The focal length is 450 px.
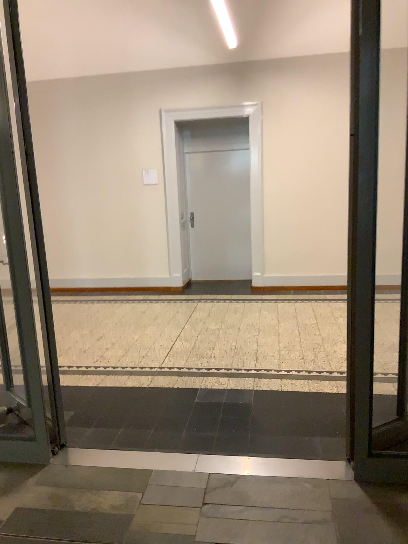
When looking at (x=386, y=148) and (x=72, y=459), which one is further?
(x=386, y=148)

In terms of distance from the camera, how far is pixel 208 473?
234 centimetres

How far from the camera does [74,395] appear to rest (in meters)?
3.28

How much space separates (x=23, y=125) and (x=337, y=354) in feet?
9.68

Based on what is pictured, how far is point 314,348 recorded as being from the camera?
401cm

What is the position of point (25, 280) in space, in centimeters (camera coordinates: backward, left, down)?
(-240, 94, 8)

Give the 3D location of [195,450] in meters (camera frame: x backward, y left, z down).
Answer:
(-2.55, 0.04, 1.04)

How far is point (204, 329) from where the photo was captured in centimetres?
462

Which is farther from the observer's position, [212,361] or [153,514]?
[212,361]

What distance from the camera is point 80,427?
9.29 feet

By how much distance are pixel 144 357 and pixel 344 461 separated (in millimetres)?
2043

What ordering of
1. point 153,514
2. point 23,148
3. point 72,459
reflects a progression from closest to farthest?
point 153,514 < point 23,148 < point 72,459

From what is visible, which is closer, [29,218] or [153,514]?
[153,514]

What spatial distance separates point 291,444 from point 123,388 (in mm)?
1370

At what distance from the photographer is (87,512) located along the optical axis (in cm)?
212

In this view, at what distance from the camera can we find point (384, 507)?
6.81ft

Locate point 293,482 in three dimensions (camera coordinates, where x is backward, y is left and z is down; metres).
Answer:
(-2.25, -0.45, 1.08)

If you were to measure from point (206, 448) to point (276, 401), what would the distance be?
723 millimetres

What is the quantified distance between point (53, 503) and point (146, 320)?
282 cm

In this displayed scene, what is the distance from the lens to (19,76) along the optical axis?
2.24 metres

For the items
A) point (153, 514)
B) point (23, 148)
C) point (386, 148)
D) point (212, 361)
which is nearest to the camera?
point (153, 514)

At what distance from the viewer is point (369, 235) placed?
204 cm

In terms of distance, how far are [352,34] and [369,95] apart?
11.1 inches
